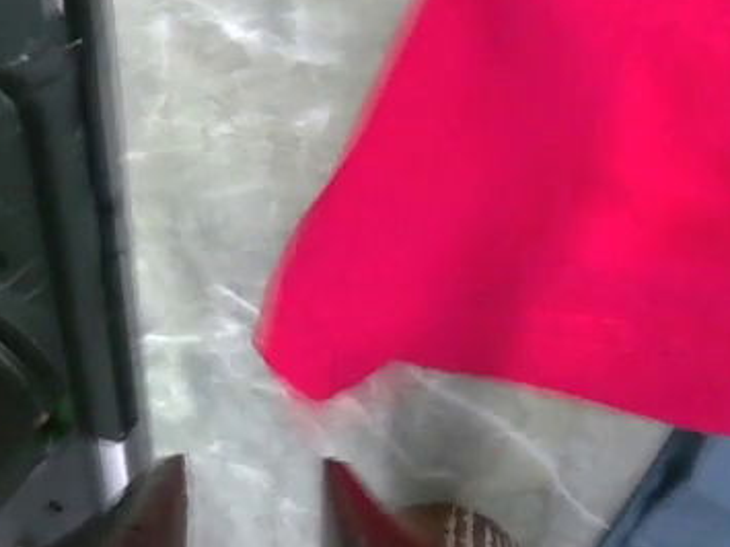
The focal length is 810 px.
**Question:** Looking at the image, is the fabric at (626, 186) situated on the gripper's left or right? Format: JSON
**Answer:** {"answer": "right"}

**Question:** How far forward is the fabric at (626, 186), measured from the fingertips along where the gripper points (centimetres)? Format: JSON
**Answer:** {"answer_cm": 4.7}

